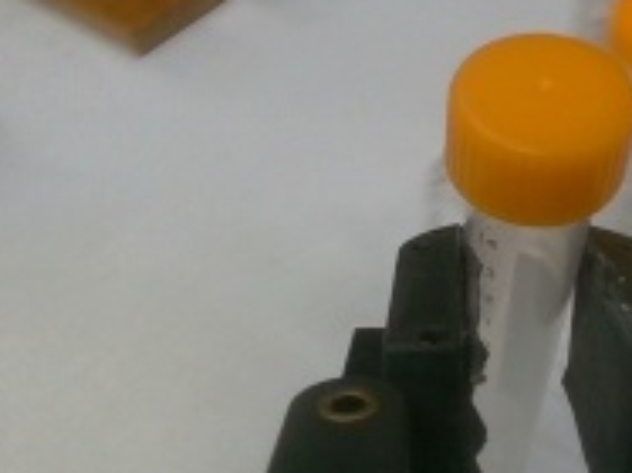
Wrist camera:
1. Could you figure out which of the orange cap @ x=542, y=130 and the spot at pixel x=187, y=471 is farther away?
[A] the spot at pixel x=187, y=471
[B] the orange cap @ x=542, y=130
A
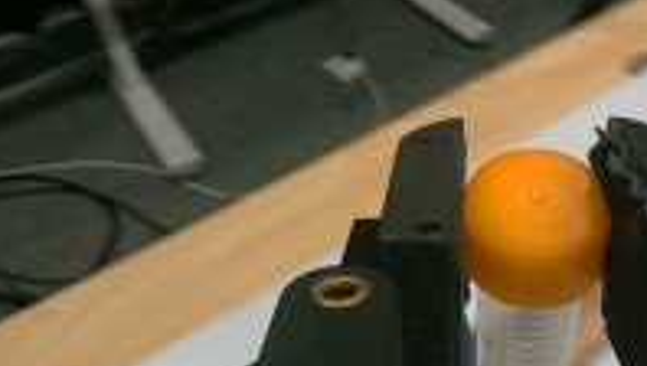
2. Could you figure out which of the spot at pixel x=168, y=44 and the orange-cap tube @ x=530, y=318 is farther away?
[A] the spot at pixel x=168, y=44
[B] the orange-cap tube @ x=530, y=318
A
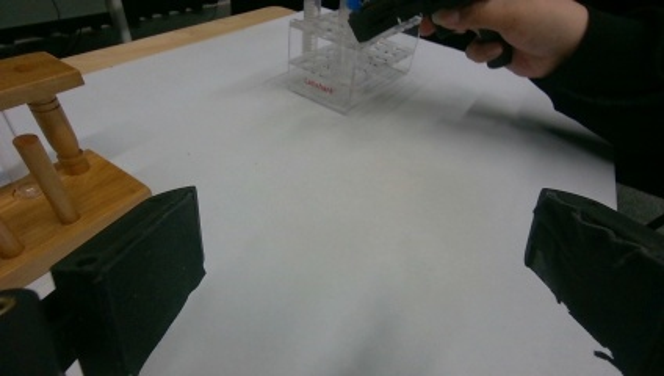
3. Could you figure out which of the spot at pixel x=522, y=336 and the spot at pixel x=572, y=115 is farther away?
[A] the spot at pixel x=572, y=115
[B] the spot at pixel x=522, y=336
A
